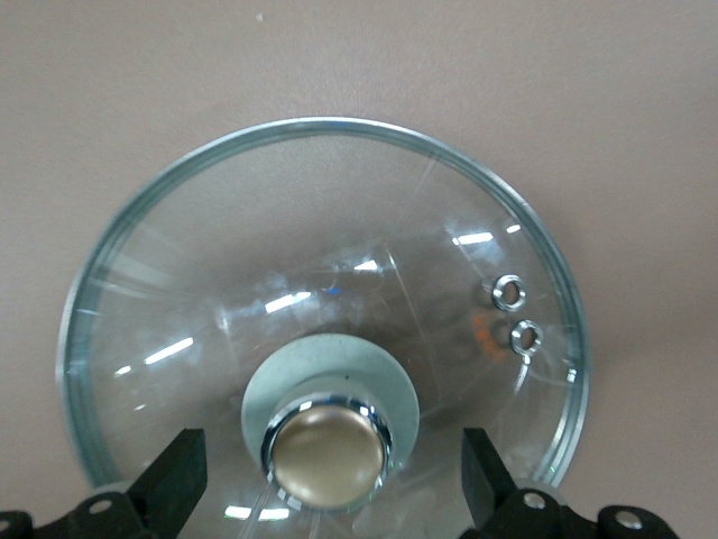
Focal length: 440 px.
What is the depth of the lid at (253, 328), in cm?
20.3
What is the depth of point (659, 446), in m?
0.22
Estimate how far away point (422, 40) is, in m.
0.18
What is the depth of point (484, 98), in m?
0.19
